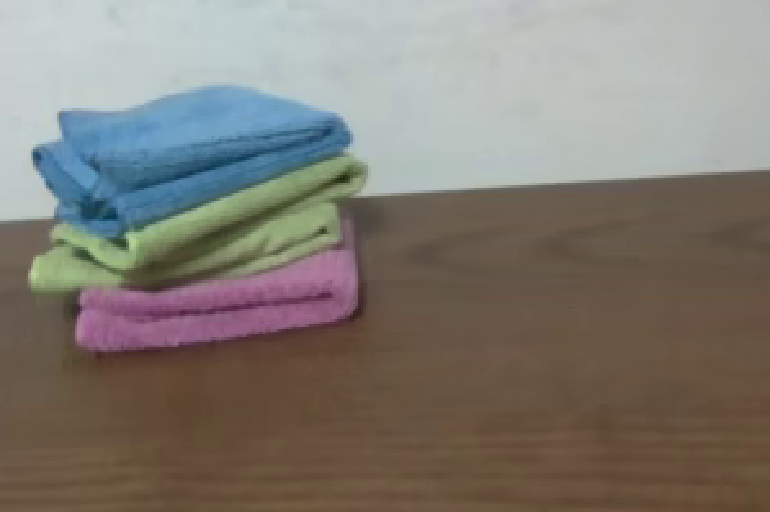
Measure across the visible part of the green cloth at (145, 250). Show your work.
True span ≈ 17.7 cm
Edge pixels: (29, 279), (332, 206)
Span in pixels = sqrt((332 - 29)^2 + (279 - 206)^2) = 312 px
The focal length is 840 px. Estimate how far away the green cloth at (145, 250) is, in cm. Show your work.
Distance from the camera = focal length * true span / span in pixels = 840 * 17.7 / 312 = 47.7 cm
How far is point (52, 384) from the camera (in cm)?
44.2
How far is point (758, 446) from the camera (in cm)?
36.5
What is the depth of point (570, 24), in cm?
61.2
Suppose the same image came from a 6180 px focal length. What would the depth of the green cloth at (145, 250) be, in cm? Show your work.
Distance from the camera = focal length * true span / span in pixels = 6180 * 17.7 / 312 = 350.6 cm
